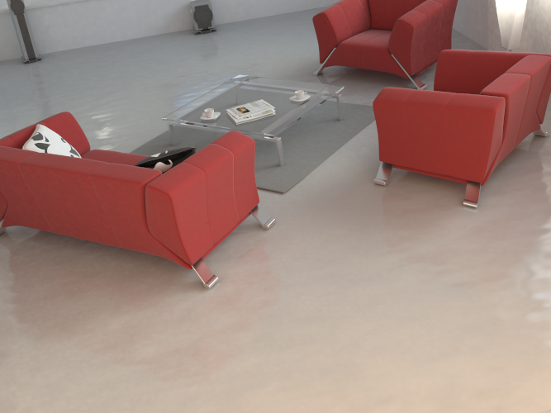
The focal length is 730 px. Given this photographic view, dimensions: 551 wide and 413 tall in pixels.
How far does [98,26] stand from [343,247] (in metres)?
6.22

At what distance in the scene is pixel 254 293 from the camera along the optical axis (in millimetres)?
4344

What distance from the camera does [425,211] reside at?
490 cm

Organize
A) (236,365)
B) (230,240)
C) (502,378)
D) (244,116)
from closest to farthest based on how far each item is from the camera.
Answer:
(502,378) < (236,365) < (230,240) < (244,116)

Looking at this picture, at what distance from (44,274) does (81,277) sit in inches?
11.0

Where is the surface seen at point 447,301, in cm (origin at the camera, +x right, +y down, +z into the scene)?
(95, 52, 405)

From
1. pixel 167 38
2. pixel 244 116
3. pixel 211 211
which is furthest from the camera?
pixel 167 38

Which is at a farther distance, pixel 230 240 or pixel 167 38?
pixel 167 38

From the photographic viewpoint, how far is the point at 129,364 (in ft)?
12.9

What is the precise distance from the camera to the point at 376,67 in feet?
22.8

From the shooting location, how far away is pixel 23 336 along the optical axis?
4.28m

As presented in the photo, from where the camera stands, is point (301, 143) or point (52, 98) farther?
point (52, 98)

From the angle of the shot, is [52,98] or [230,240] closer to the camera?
[230,240]

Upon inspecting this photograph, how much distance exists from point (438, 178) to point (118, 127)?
320 centimetres

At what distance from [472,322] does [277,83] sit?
3.39 meters

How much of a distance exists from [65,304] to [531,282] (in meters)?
2.74

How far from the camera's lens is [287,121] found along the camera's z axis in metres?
5.80

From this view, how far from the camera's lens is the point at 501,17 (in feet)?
20.3

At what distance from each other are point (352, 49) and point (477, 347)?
159 inches

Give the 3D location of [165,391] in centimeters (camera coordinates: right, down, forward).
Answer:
(-55, 92, 373)

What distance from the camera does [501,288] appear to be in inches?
160

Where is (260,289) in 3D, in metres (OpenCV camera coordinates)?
(-0.09, 0.49, 4.37)

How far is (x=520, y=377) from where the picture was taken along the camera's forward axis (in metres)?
3.47
